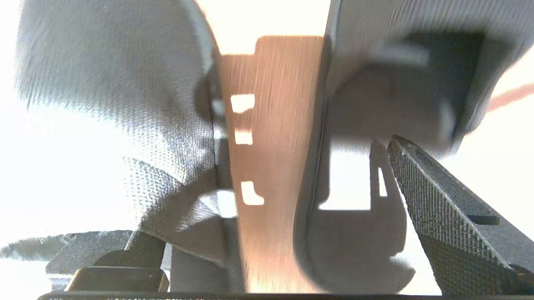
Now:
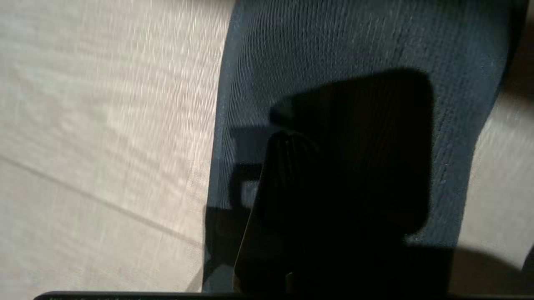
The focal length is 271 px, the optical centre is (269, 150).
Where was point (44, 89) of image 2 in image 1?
out of view
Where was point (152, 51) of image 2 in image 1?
out of view
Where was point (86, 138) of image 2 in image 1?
out of view
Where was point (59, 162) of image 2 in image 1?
out of view
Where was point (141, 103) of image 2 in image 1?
out of view
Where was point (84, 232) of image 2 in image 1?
out of view
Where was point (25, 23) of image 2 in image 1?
out of view
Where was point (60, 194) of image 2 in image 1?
out of view
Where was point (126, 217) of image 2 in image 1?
out of view
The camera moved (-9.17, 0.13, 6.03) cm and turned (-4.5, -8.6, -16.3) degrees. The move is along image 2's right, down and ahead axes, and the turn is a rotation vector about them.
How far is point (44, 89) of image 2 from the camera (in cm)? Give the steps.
Same point in image 1: out of view, so can't triangulate
Depth by eye ≈ 14.1 cm
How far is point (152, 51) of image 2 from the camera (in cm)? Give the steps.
Same point in image 1: out of view, so can't triangulate
Depth by eye ≈ 12.8 cm
